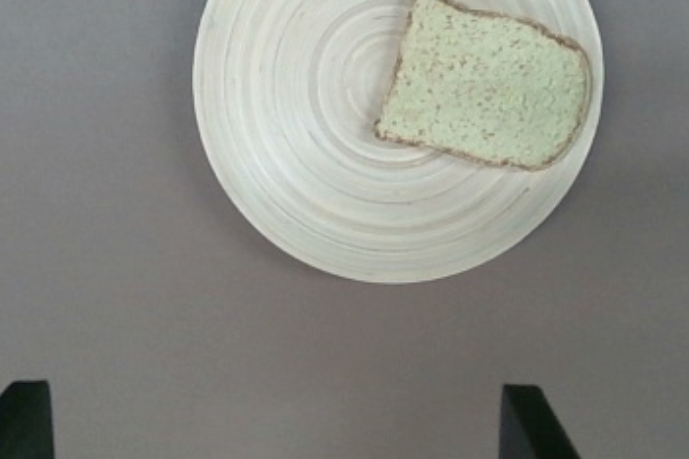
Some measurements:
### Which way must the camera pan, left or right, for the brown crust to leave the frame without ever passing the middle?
left

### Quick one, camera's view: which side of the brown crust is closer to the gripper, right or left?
left

